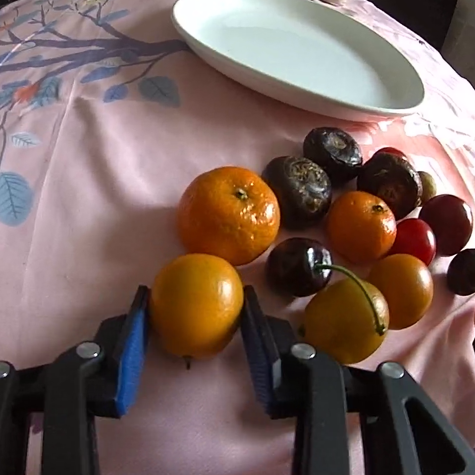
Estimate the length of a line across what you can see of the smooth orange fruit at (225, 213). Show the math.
Actual size ~ 4.3 cm
Opposite edges: (180, 200), (278, 228)
Apparent size = sqrt((278 - 180)**2 + (228 - 200)**2) = 102 px
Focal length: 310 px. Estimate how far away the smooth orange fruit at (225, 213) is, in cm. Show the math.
Depth = focal length * actual size / apparent size = 310 * 4.3 / 102 = 13.1 cm
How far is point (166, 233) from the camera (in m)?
0.147
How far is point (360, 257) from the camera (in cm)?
13.1
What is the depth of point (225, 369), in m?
0.112
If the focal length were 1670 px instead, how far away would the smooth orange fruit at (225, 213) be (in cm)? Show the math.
Depth = focal length * actual size / apparent size = 1670 * 4.3 / 102 = 70.4 cm
